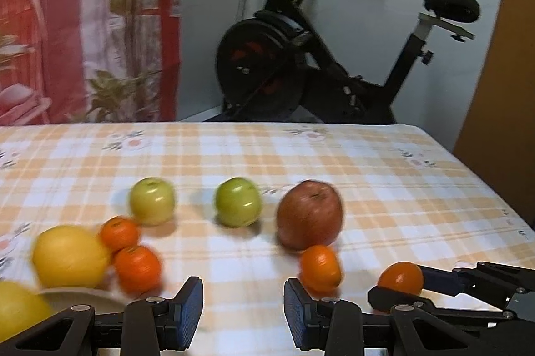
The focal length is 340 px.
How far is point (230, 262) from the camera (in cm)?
29.9
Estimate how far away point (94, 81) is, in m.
0.78
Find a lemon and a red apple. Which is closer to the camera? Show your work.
Lemon: at (70, 257), depth ~ 22.6 cm
Red apple: at (310, 211), depth ~ 28.8 cm
Depths: 22.6 < 28.8
Closer: lemon
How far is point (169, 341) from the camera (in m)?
0.10
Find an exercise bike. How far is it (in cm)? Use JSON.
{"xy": [265, 72], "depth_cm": 135.2}
